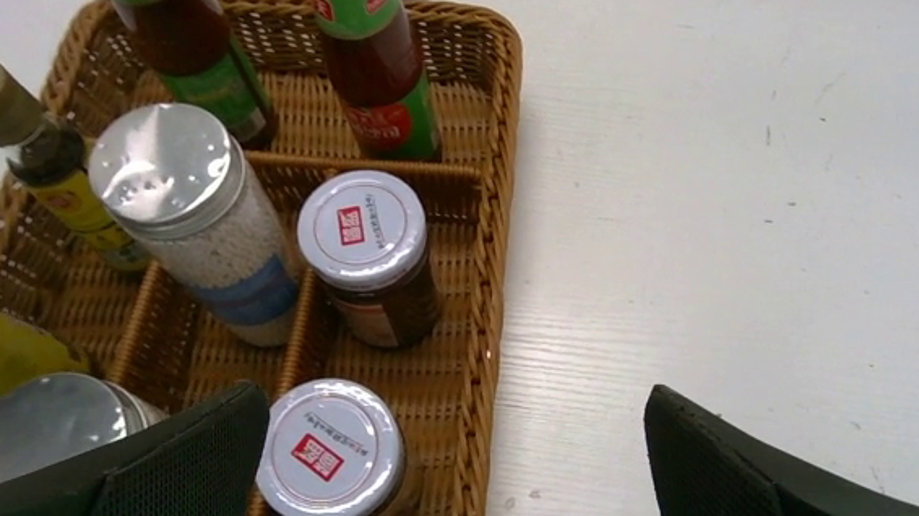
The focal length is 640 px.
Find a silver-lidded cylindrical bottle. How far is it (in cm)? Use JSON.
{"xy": [168, 172], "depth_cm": 25.0}
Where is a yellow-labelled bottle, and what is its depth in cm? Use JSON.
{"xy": [46, 150], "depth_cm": 29.8}
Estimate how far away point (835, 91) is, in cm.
45.3
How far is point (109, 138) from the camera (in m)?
0.255
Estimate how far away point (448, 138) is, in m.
0.434
